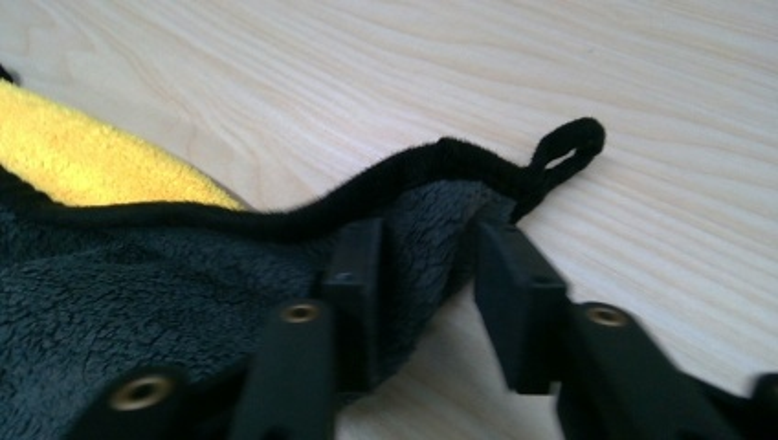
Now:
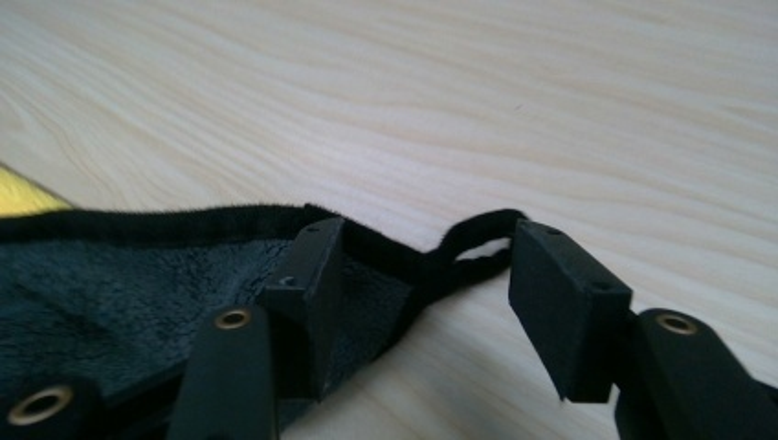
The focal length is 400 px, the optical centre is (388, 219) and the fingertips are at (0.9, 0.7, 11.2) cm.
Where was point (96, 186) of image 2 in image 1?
[173, 106]
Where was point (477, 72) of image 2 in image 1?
[550, 15]
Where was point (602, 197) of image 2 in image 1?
[675, 138]
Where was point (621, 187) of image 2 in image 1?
[694, 130]
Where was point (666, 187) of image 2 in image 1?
[739, 132]
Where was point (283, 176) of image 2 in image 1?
[360, 106]
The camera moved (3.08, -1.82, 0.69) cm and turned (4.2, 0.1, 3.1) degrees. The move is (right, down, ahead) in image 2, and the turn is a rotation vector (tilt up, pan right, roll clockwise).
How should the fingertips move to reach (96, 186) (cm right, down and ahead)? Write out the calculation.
Match in image 1: (173, 106)
Lens distortion: small
Corrected for the turn = (173, 106) rotated by (-4.2, -0.1, -3.1) degrees = (171, 148)
Shift in x = 171 - 96 = 75 px
Pixels from centre = 171 - 388 = -217 px
Depth = (focal length * move right - pixels from centre * move ahead) / shift = (400 * 3.08 - (-217) * 0.69) / 75 = (1232 - (-149.73)) / 75 = 1381.73 / 75 = 18.4 cm
Right of the camera ~ -13.6 cm
Down from the camera ~ -1.6 cm
From the fingertips = (right, down, depth) - fingertips = (-13.6, -1.6, 18.4) - (0.9, 0.7, 11.2) = (-14.5, -2.3, 7.2) cm
Between the fingers? no
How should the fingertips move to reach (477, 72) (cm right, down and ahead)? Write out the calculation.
Match in image 1: (550, 15)
Lens distortion: small
Corrected for the turn = (550, 15) rotated by (-4.2, -0.1, -3.1) degrees = (534, 43)
Shift in x = 534 - 477 = 57 px
Pixels from centre = 534 - 388 = 146 px
Depth = (focal length * move right - pixels from centre * move ahead) / shift = (400 * 3.08 - 146 * 0.69) / 57 = (1232 - 100.74) / 57 = 1131.26 / 57 = 19.8 cm
Right of the camera = (x - centre x) * depth / focal length = (477 - 388) * 19.8 / 400 = 4.4 cm
Down from the camera = (y - centre y) * depth / focal length = (72 - 219) * 19.8 / 400 = -7.3 cm
From the fingertips = (right, down, depth) - fingertips = (4.4, -7.3, 19.8) - (0.9, 0.7, 11.2) = (3.5, -8.0, 8.6) cm
Between the fingers? no
